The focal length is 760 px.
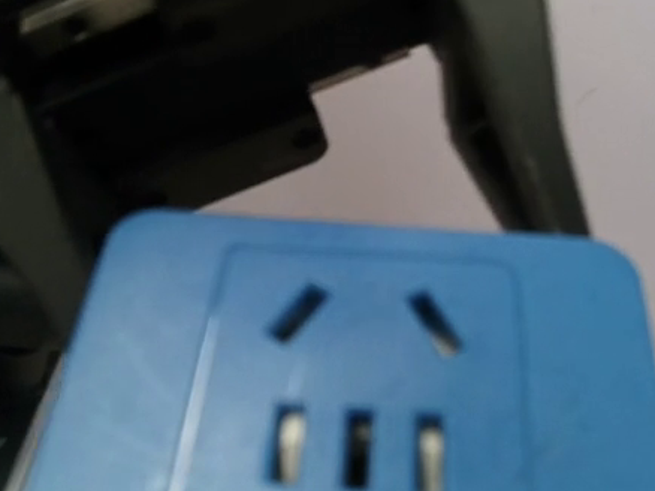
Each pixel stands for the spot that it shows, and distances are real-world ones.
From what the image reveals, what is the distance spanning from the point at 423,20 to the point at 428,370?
0.365ft

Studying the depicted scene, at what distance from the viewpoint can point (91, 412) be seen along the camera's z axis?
6.7cm

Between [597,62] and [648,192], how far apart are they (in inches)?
5.65

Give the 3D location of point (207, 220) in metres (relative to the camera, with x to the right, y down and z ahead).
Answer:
(-0.013, -0.003, 0.081)

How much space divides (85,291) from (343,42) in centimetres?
7.7

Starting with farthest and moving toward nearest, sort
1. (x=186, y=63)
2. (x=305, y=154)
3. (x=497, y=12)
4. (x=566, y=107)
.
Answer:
1. (x=566, y=107)
2. (x=305, y=154)
3. (x=186, y=63)
4. (x=497, y=12)

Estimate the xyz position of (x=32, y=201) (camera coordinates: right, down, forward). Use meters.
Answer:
(-0.050, -0.007, 0.123)

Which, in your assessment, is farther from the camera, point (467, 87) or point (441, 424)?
point (467, 87)

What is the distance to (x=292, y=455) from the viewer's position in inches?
2.64

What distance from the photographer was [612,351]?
0.232 ft

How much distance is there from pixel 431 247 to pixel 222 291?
22 millimetres

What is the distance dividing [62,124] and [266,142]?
0.154 feet

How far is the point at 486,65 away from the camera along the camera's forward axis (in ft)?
0.407

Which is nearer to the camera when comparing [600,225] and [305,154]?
[305,154]

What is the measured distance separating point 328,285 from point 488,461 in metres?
0.024

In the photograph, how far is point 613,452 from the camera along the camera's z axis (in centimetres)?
6.3

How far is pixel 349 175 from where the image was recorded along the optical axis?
672 millimetres

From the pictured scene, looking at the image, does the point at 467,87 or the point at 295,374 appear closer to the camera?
the point at 295,374

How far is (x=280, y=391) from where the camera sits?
6.8 cm

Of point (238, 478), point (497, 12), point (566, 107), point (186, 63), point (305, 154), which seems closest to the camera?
point (238, 478)

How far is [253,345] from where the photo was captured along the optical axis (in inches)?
2.82

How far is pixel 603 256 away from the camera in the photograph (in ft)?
0.256

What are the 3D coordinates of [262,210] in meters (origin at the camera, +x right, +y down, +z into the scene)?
(-0.060, -0.032, 0.700)
